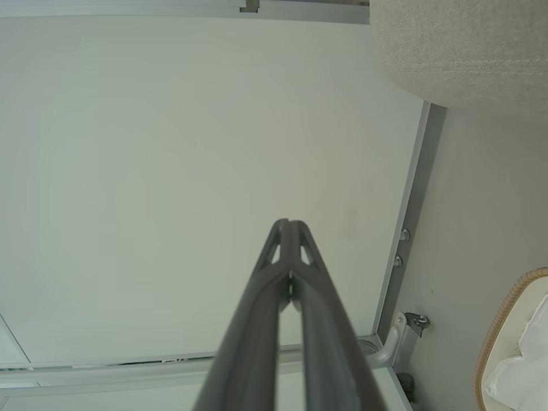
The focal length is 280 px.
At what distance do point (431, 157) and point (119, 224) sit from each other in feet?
2.911

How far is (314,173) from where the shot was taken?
2.462ft

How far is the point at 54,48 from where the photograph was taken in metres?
0.585

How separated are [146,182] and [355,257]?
639 millimetres

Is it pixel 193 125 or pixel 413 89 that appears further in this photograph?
pixel 193 125

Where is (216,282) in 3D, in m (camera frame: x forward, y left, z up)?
(0.875, 0.180, -0.241)

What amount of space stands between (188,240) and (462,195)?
72.9cm

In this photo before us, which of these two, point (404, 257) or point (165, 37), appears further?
point (404, 257)

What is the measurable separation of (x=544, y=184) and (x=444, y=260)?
0.330 meters

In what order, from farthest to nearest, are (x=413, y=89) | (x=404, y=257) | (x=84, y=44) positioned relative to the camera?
1. (x=404, y=257)
2. (x=84, y=44)
3. (x=413, y=89)

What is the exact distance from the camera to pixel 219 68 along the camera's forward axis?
0.631 meters

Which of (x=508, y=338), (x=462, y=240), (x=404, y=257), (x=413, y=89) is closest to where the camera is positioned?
(x=413, y=89)

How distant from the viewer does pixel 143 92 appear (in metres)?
0.635

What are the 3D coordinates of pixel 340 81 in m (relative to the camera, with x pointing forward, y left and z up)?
(0.659, -0.151, 0.283)

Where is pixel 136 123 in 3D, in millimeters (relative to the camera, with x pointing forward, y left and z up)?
(660, 313, 187)

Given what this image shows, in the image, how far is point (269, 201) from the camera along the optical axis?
2.533 feet

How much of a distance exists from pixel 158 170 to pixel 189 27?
1.043 ft

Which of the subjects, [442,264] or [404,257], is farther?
[404,257]

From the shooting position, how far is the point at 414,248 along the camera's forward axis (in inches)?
35.41

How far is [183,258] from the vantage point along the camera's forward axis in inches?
32.42

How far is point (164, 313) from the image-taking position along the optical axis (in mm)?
911

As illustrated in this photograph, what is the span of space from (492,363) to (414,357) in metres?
0.561

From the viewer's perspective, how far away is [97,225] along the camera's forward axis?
29.66 inches
